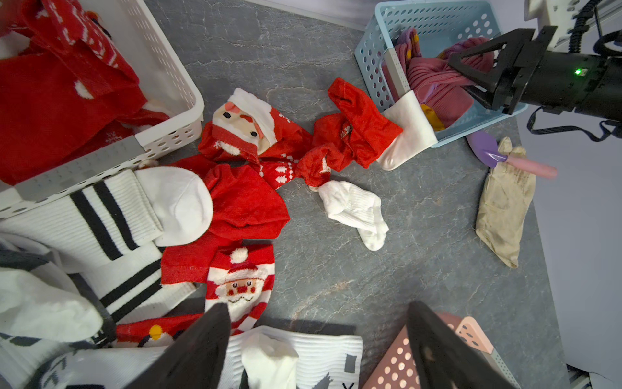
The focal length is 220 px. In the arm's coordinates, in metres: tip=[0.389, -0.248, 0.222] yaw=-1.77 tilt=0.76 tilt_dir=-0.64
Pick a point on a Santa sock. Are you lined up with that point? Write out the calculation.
Santa sock: pixel (240, 276)
Going straight down, the gripper lands at: (256, 267)
Gap right in the picture ≈ -0.018 m
Gap up in the picture ≈ -0.008 m
Picture right, in the arm's axes = (cos(yaw), sin(yaw)) = (cos(-1.77), sin(-1.77)) = (-0.198, -0.980)
Picture up, in the arm's axes = (-sin(yaw), cos(yaw)) = (0.980, -0.198)
Move = gap right × picture right + gap up × picture up = -0.018 × (-0.198, -0.980) + (-0.008) × (0.980, -0.198) = (-0.004, 0.019) m
Goal = tip + move = (0.389, -0.248) + (-0.004, 0.019) = (0.385, -0.229) m
Distance to move = √((-0.004)² + 0.019²) = 0.019 m
Lined up (within 0.02 m)? 0.019 < 0.02, so yes
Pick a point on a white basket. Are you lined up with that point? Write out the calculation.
White basket: pixel (167, 85)
Going straight down, the gripper lands at: (256, 267)
Gap right in the picture ≈ -0.116 m
Gap up in the picture ≈ 0.204 m
Picture right, in the arm's axes = (cos(yaw), sin(yaw)) = (cos(-1.77), sin(-1.77)) = (-0.198, -0.980)
Picture up, in the arm's axes = (-sin(yaw), cos(yaw)) = (0.980, -0.198)
Move = gap right × picture right + gap up × picture up = -0.116 × (-0.198, -0.980) + 0.204 × (0.980, -0.198) = (0.223, 0.073) m
Goal = tip + move = (0.389, -0.248) + (0.223, 0.073) = (0.612, -0.175) m
Distance to move = √(0.223² + 0.073²) = 0.235 m
Lined up (within 0.02 m)? 0.235 ≥ 0.02, so no
